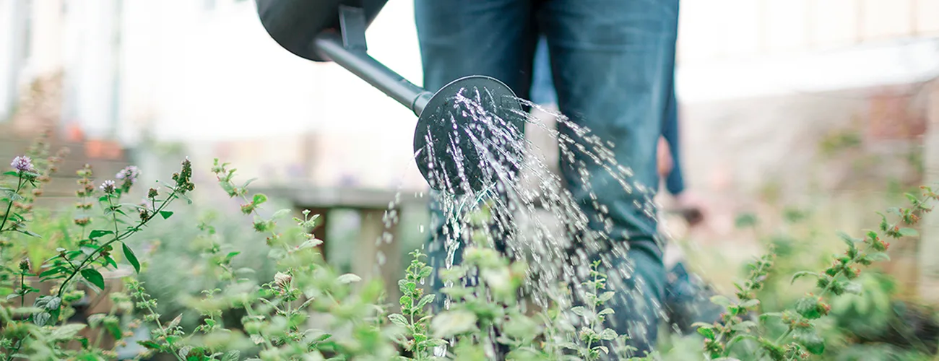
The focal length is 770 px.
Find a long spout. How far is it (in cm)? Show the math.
Pixel: (372, 72)
Edges: (316, 37), (426, 105)
Size in the image = sqrt((426 - 316)^2 + (105 - 37)^2) = 129 px
Real size ≈ 17.5 cm
Depth = focal length * real size / size in the image = 770 * 17.5 / 129 = 104.5 cm
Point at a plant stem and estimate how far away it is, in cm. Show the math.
Pixel: (113, 240)
Edges: (56, 294), (175, 194)
Size in the image = sqrt((175 - 56)^2 + (294 - 194)^2) = 155 px
Real size ≈ 17.5 cm
Depth = focal length * real size / size in the image = 770 * 17.5 / 155 = 86.9 cm
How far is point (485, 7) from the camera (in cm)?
115.6
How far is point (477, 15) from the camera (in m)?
1.153
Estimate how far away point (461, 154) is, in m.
0.966
